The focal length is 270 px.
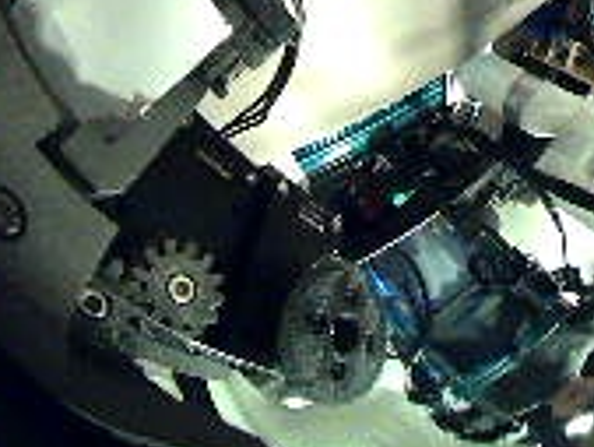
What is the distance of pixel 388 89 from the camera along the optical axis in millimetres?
272

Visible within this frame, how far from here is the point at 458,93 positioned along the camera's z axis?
44.6 cm

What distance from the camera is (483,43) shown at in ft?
0.87

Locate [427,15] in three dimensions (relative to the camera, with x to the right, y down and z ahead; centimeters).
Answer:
(13.7, -19.4, 19.7)

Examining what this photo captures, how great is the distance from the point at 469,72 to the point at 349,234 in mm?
387

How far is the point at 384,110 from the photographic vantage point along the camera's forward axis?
435mm

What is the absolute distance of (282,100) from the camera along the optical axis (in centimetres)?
24.0

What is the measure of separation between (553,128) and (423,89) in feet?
0.79

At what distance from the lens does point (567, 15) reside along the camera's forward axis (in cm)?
74.7

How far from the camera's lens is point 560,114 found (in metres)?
0.28

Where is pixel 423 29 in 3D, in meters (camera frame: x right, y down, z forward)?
(0.137, -0.186, 0.212)

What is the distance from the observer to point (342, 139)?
0.46m

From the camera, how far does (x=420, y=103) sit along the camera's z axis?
451 millimetres

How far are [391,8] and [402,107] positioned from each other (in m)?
0.28

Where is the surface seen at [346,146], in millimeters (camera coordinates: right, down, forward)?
(85, -130, 471)

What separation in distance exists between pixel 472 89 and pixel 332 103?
12.78 inches
